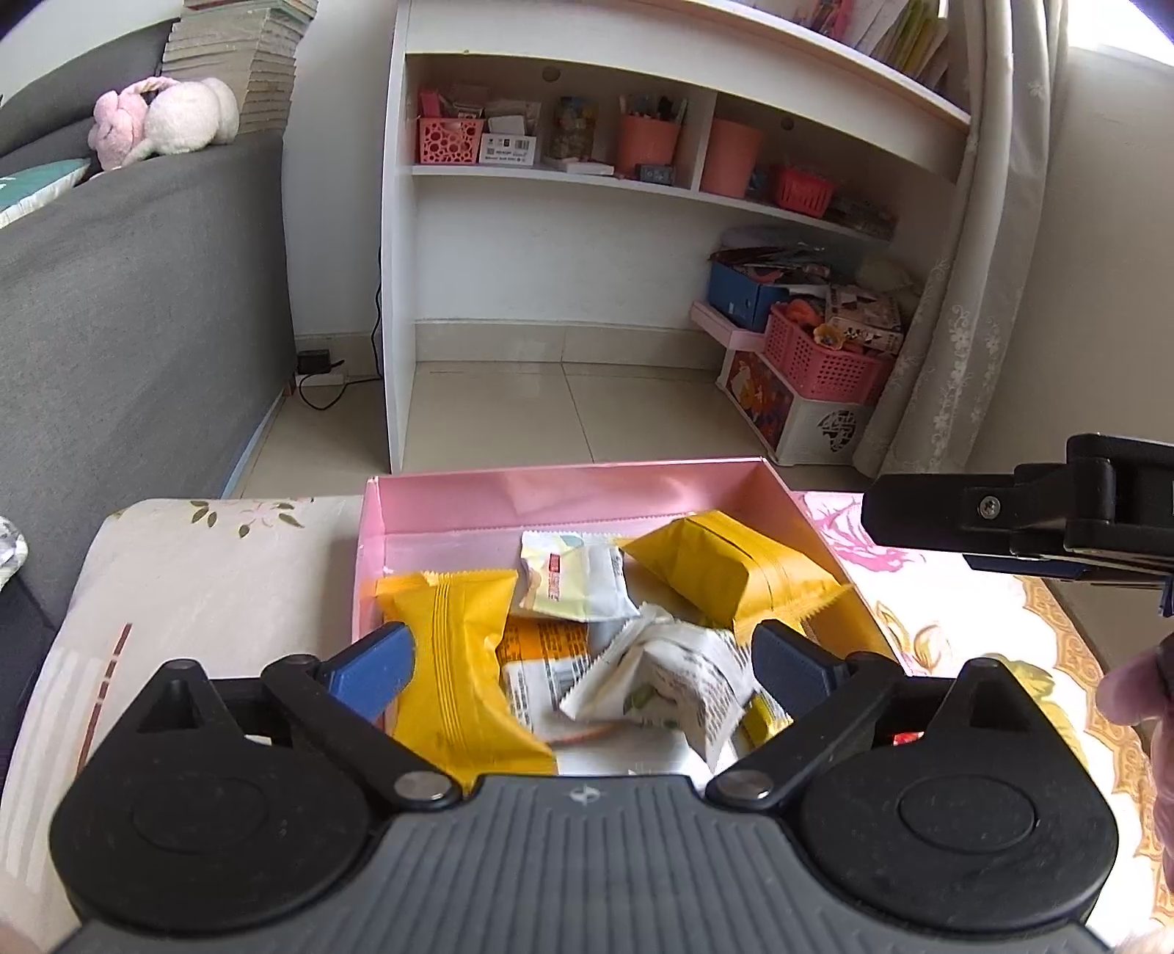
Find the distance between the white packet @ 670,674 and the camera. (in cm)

21.1

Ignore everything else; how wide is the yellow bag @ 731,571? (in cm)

4.9

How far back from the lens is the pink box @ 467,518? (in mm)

322

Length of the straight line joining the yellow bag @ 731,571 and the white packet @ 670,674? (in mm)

64

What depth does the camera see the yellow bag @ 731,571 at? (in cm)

25.0

